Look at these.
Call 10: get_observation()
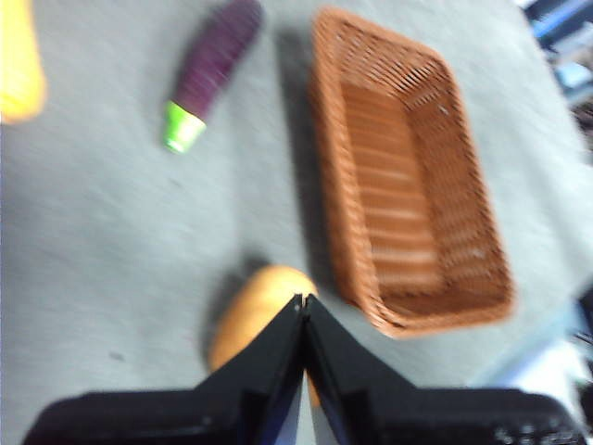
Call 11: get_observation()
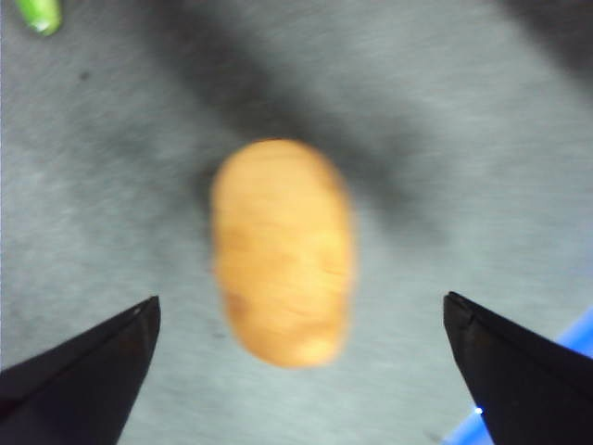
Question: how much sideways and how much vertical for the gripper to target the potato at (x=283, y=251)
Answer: 0.007 metres to the left / 0.008 metres up

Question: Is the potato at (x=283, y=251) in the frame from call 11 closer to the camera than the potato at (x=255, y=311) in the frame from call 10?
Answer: yes

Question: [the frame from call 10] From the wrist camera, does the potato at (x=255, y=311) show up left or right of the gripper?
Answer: left

